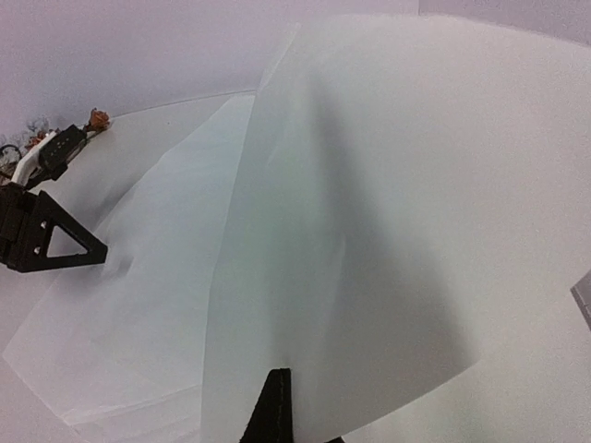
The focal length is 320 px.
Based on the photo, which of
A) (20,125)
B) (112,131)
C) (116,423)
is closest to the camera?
(116,423)

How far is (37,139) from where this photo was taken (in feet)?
1.445

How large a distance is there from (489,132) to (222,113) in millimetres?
443

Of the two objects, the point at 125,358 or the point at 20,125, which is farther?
the point at 20,125

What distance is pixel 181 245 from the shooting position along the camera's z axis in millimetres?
305

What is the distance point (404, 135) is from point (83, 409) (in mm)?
333

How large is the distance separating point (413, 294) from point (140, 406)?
0.209 metres

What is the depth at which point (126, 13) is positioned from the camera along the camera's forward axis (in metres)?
0.485

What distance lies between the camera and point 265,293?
0.255 metres

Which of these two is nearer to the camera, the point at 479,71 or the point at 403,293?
the point at 403,293

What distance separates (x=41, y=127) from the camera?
534mm

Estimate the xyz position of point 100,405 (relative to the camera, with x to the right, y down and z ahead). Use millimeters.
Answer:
(-146, 142, 188)

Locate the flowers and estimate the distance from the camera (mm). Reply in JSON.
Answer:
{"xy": [94, 117], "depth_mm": 515}

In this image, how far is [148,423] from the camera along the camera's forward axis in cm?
18.1

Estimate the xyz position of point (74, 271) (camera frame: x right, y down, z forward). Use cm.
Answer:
(-23.2, 5.4, 28.9)

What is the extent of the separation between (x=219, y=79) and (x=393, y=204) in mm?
538

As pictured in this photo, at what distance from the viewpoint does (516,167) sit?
7.29 inches

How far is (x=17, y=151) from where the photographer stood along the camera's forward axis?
1.511 feet
